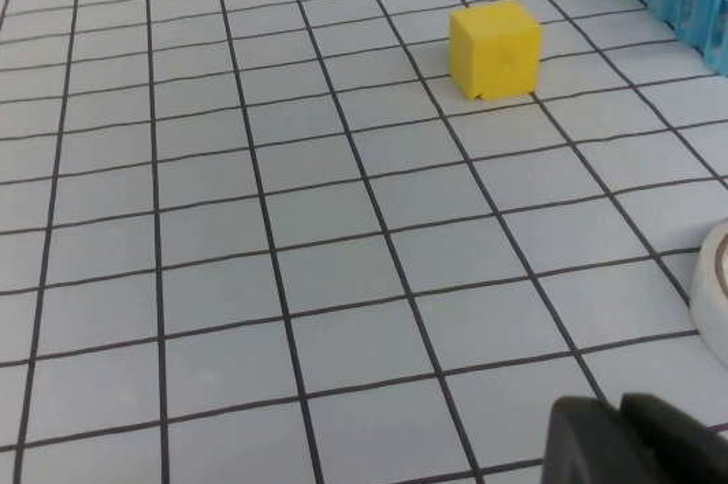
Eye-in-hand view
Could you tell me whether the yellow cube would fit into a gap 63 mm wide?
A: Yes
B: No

A: Yes

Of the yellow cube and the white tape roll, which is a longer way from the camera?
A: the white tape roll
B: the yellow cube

B: the yellow cube

